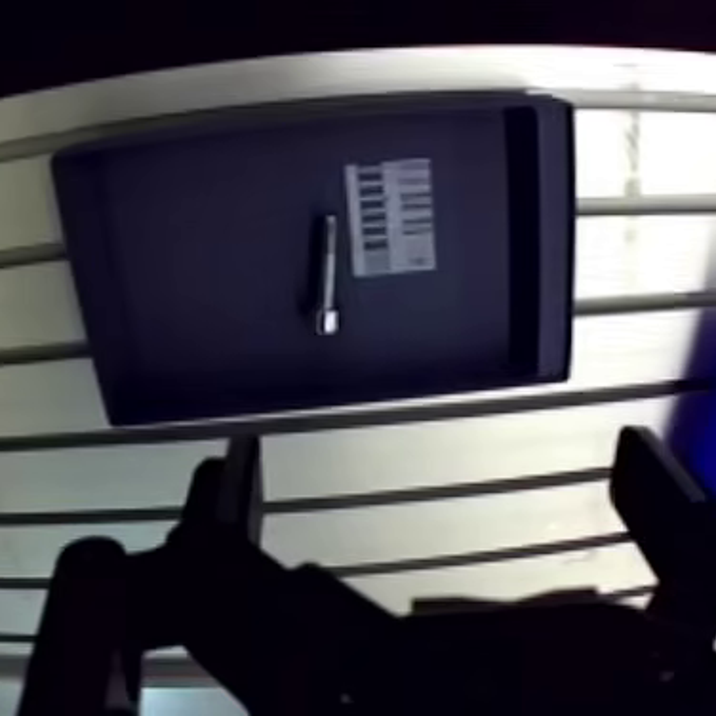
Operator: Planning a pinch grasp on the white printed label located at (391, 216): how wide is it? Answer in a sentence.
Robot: My estimate is 3.7cm.
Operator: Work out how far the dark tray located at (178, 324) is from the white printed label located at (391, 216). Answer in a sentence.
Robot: My estimate is 10.6cm.
